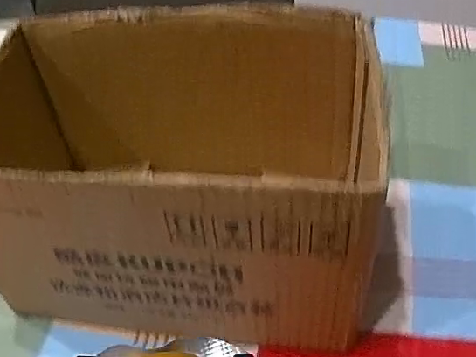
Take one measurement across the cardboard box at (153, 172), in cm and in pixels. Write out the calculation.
Physical size ~ 20.1 cm
Edges: (138, 330), (169, 9)
Size in pixels = sqrt((169 - 138)**2 + (330 - 9)**2) = 322 px
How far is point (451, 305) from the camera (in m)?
0.32
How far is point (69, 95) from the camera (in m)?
0.38
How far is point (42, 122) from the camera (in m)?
0.39
